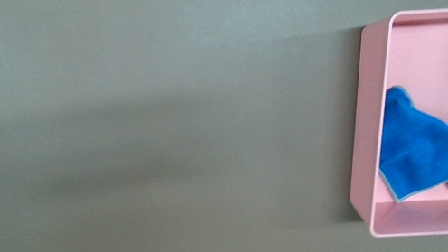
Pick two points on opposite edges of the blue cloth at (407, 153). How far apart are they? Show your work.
Real span ≈ 13.0 cm
Endpoints: (384, 179), (440, 119)
Span in pixels = sqrt((440 - 384)^2 + (179 - 119)^2) = 82 px
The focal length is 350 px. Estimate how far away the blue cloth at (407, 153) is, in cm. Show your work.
Depth = focal length * real span / span in pixels = 350 * 13.0 / 82 = 55.5 cm
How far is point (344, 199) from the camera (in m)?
0.622
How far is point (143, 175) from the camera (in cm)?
61.4
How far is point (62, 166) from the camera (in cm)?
61.1
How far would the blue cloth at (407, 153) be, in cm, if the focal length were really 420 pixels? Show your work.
Depth = focal length * real span / span in pixels = 420 * 13.0 / 82 = 66.6 cm
